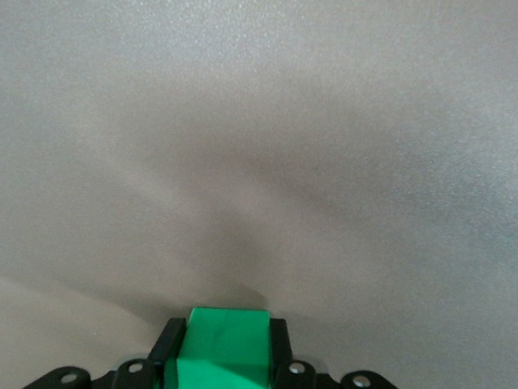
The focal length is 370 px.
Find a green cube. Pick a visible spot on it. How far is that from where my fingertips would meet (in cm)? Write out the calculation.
Where the fingertips would meet: at (225, 355), depth ≈ 16.4 cm
Green cube: at (224, 367), depth ≈ 13.0 cm
Forward = object depth - fingertip depth = 13.0 - 16.4 = -3.4 cm
Right of the fingertips ≈ 0.2 cm
Down from the fingertips ≈ -0.8 cm
Straight-line distance = √(forward² + right² + down²) = √((-3.4)² + 0.2² + (-0.8)²) = 3.5 cm
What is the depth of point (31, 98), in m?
0.137
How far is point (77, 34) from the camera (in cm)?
12.8
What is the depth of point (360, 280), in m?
0.147
